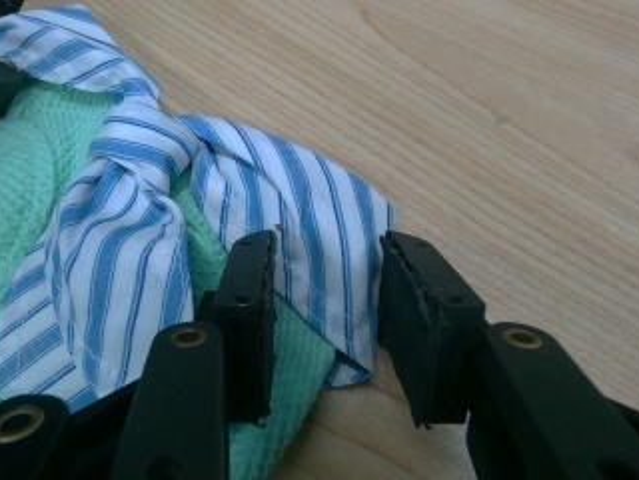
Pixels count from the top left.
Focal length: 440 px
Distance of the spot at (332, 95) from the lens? The camera is 0.13 m from the spot at (332, 95).
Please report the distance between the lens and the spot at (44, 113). Somewhere near 0.11 m.
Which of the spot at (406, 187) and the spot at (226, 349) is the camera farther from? The spot at (406, 187) sits farther back.
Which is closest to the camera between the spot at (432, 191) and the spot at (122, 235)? The spot at (122, 235) is nearer.
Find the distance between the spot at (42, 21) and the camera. 0.12 m or so.
